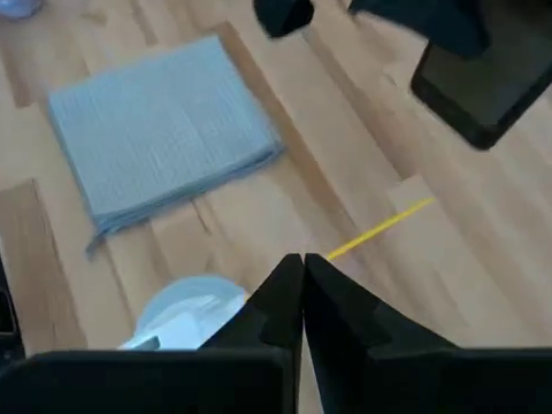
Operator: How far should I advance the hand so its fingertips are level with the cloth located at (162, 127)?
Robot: 30.1 centimetres
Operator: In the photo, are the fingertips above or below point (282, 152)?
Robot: below
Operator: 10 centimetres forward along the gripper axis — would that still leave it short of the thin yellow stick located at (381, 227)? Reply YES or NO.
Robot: YES
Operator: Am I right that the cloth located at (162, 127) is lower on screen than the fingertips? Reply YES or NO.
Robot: NO
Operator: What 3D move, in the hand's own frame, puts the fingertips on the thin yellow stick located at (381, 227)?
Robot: 9.5 centimetres to the right, 8.4 centimetres down, 23.1 centimetres forward
